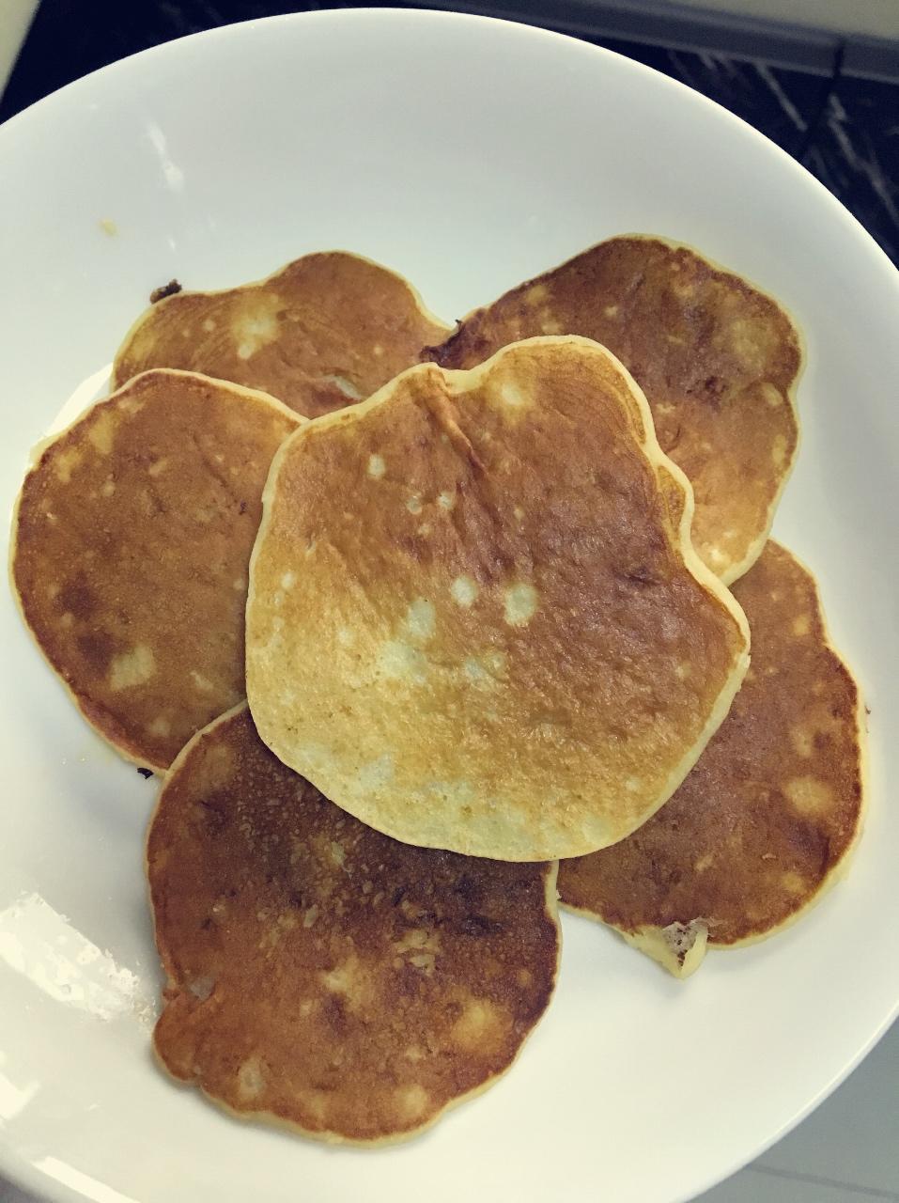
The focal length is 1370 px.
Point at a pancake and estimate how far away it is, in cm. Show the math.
Location: (488, 609)
Edge pixels: (438, 367), (542, 858)
Apparent size = √((542 - 438)² + (858 - 367)²) = 502 px
Physical size ≈ 10.7 cm
Distance from the camera = focal length × physical size / apparent size = 1370 × 10.7 / 502 = 29.2 cm
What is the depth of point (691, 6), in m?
0.351
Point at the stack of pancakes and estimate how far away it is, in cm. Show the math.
Location: (445, 656)
Edge pixels: (308, 1132), (575, 258)
Apparent size = √((575 - 308)² + (1132 - 258)²) = 914 px
Physical size ≈ 20.0 cm
Distance from the camera = focal length × physical size / apparent size = 1370 × 20.0 / 914 = 30.0 cm
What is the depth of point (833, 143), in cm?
36.0
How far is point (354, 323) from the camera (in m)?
0.315
